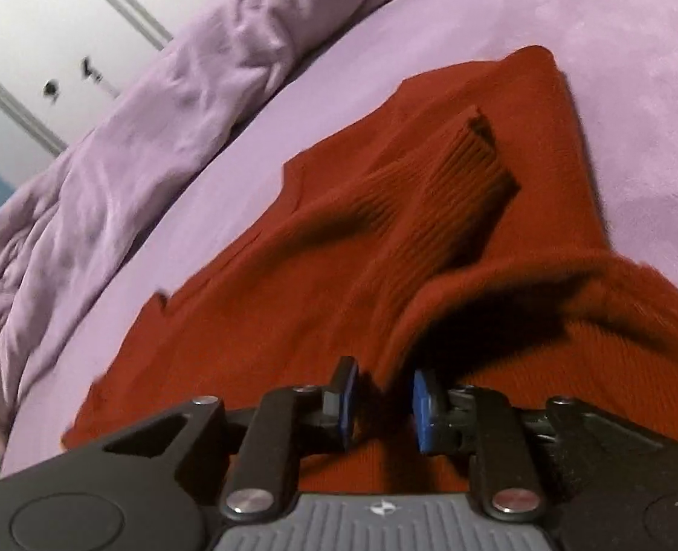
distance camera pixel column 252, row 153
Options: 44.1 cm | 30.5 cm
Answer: 44.1 cm
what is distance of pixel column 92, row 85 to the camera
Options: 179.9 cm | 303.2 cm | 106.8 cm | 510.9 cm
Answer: 179.9 cm
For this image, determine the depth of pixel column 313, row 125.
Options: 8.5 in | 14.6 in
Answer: 14.6 in
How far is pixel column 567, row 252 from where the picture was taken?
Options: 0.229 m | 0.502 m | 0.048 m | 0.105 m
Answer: 0.105 m
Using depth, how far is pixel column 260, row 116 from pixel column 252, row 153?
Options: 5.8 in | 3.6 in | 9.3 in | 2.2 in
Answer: 3.6 in
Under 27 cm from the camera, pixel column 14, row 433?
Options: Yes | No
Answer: No
